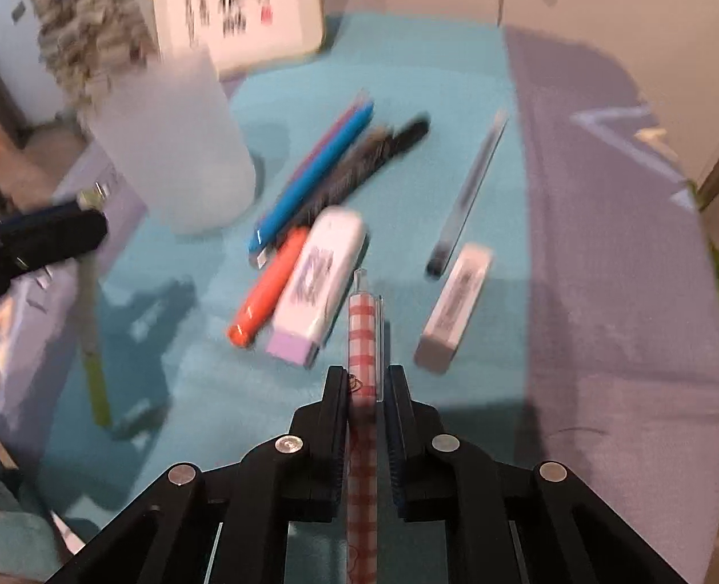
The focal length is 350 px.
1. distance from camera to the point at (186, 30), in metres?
I'd estimate 0.271 m.
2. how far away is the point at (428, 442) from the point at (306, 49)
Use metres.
My estimate is 0.361 m.
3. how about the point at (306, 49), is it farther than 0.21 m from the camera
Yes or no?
yes
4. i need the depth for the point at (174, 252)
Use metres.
Roughly 0.198 m.
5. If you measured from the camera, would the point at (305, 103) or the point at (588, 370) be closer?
I'd say the point at (588, 370).
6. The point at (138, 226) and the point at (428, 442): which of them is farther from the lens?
The point at (138, 226) is farther.
